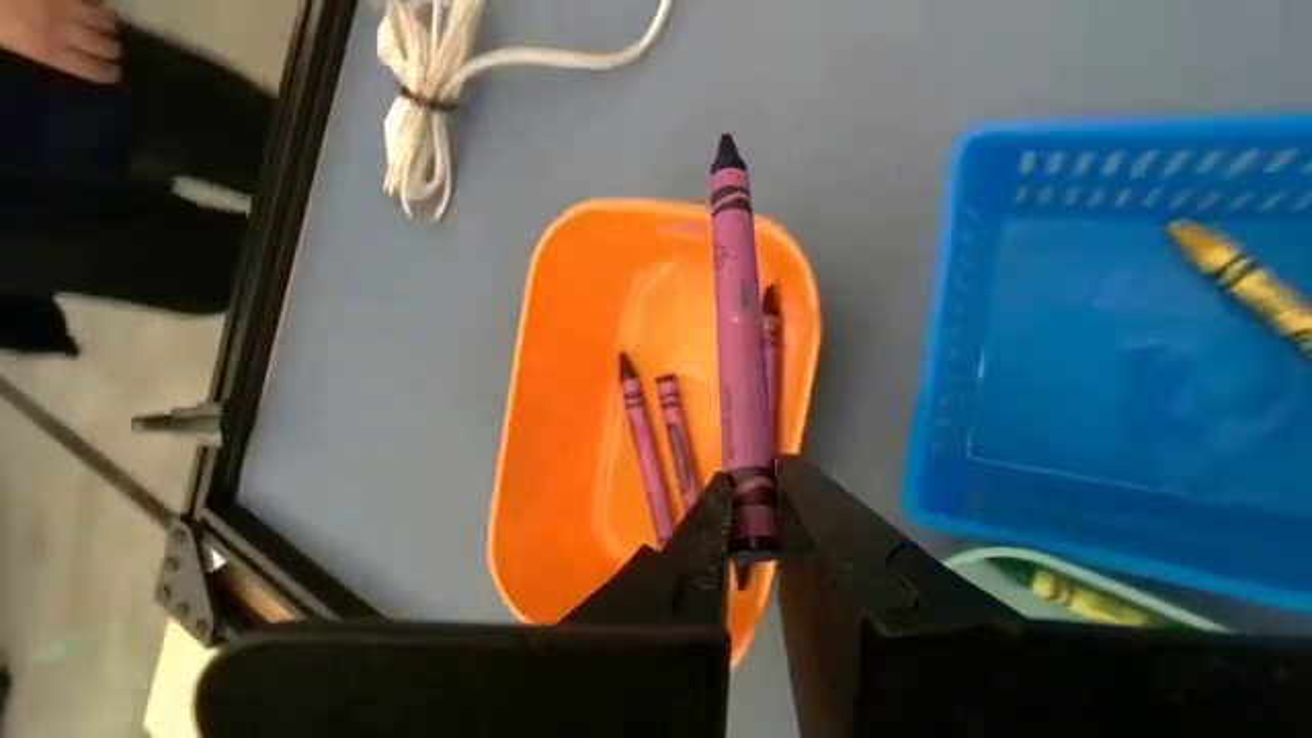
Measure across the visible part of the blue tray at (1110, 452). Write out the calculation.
Physical size ≈ 11.2 cm
Edges: (1108, 121), (1108, 566)
Size in the image = 566 - 121 = 445 px
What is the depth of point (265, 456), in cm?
39.6
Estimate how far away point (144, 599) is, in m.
1.919
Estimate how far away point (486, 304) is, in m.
0.323
